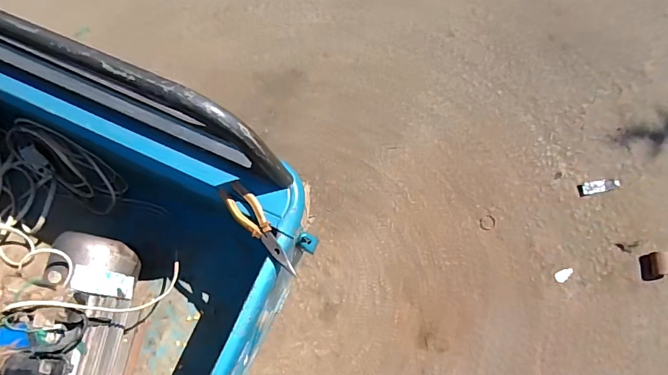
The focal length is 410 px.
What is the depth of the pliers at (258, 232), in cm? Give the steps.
Opposite edges: (231, 182), (294, 277)
True span across the view ≈ 18.9 cm
Span in the image = √((294 - 231)² + (277 - 182)²) = 114 px
Distance from the camera = focal length · true span / span in the image = 410 · 18.9 / 114 = 68.0 cm
